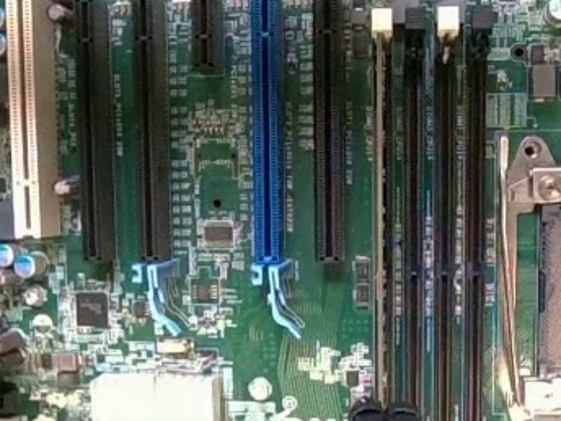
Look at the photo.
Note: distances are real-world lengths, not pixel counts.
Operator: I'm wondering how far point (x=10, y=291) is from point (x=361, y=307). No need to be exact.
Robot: About 13 cm.
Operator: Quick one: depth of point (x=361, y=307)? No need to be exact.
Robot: About 22 cm.
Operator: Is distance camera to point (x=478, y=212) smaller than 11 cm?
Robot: No.
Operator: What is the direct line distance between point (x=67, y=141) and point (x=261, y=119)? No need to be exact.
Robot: About 7 cm.
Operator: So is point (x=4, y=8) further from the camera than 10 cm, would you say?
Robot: Yes.
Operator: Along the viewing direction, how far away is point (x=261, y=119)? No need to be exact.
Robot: About 21 cm.
